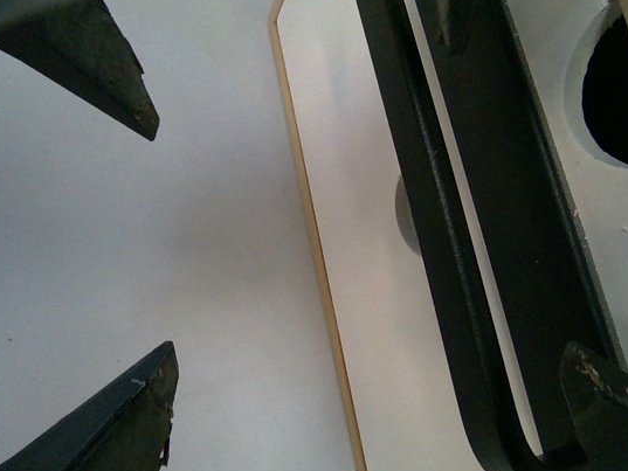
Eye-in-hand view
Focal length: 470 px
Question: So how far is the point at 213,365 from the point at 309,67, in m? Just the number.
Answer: 0.166

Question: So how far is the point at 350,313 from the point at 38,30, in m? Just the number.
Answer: 0.181

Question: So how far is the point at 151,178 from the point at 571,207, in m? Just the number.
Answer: 0.209

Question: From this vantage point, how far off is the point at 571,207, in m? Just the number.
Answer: 0.116

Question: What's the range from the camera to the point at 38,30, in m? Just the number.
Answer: 0.094

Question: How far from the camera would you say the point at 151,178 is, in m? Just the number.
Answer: 0.256

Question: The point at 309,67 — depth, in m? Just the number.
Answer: 0.255

